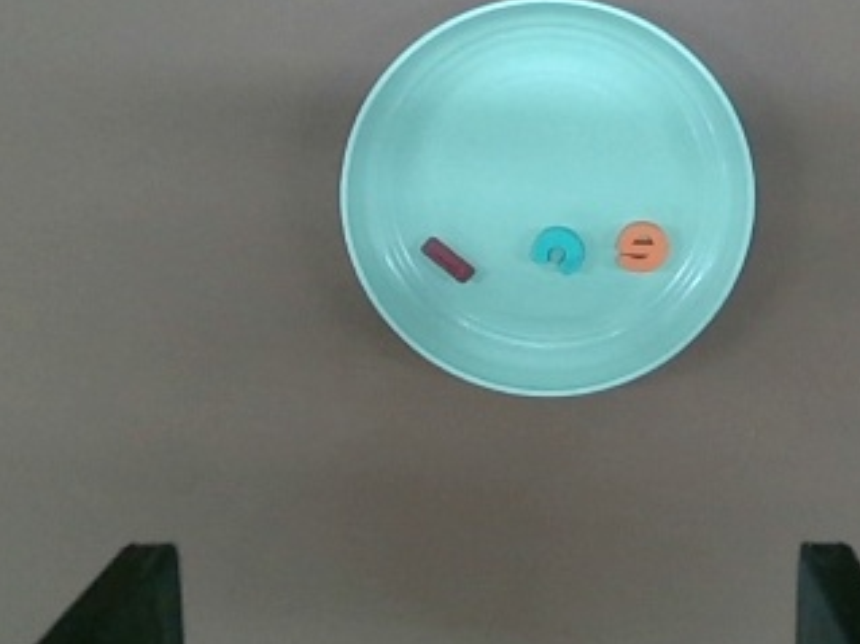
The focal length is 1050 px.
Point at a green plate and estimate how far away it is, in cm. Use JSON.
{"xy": [540, 111], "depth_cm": 51.0}
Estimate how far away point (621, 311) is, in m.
0.528
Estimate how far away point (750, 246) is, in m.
0.531
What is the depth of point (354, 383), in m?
0.548
